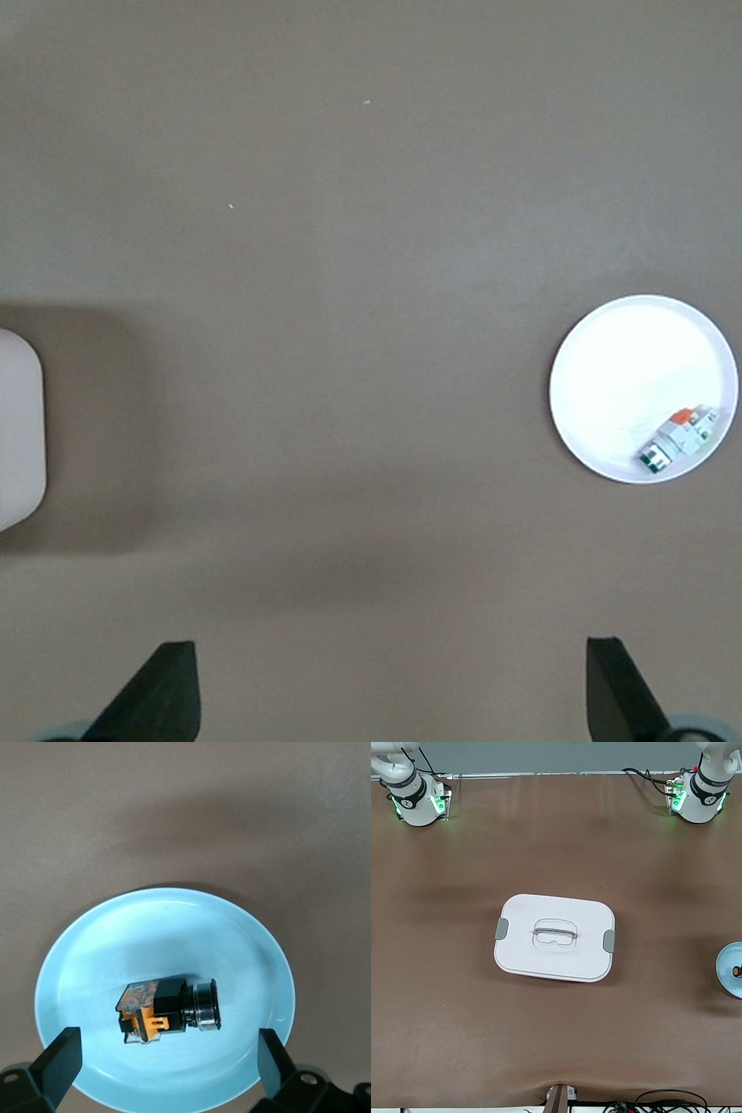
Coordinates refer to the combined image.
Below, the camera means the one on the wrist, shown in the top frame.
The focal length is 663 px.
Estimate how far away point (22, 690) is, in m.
0.694
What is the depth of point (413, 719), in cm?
69.3
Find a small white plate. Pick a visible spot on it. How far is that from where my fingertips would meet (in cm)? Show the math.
Where the fingertips would meet: at (392, 652), depth ≈ 16.4 cm
Small white plate: at (645, 389), depth ≈ 65.5 cm
Ahead = object depth − fingertip depth = 65.5 − 16.4 = 49.1 cm
Right of the fingertips ≈ 21.9 cm
Down from the fingertips ≈ -8.2 cm
Total distance = √(ahead² + right² + down²) = √(49.1² + 21.9² + (-8.2)²) = 54.4 cm
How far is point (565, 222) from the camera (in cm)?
64.7
